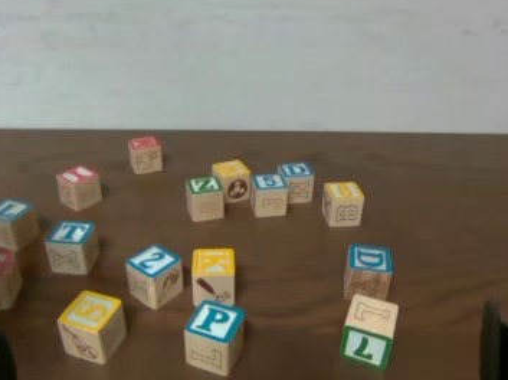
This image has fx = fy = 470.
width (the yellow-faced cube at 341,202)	1.4 inches
